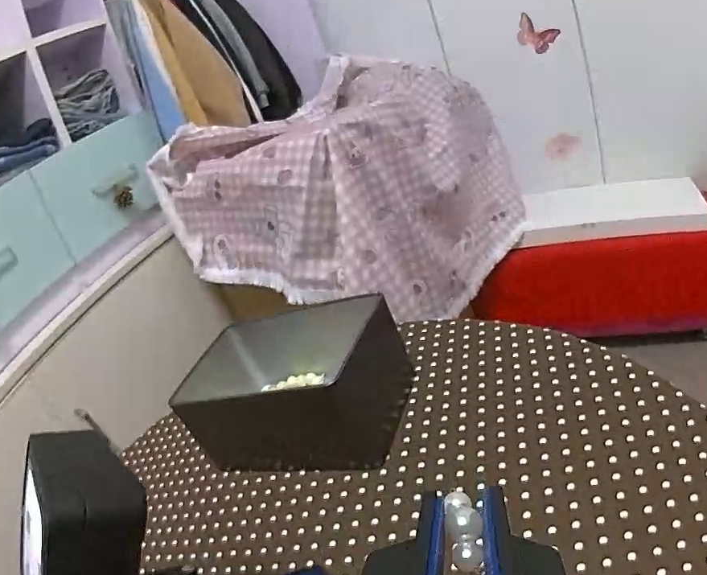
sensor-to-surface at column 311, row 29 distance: 142.5 centimetres.
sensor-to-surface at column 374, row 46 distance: 144.3 centimetres.
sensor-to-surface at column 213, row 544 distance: 28.6 centimetres.
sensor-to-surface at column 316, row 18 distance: 145.5 centimetres.
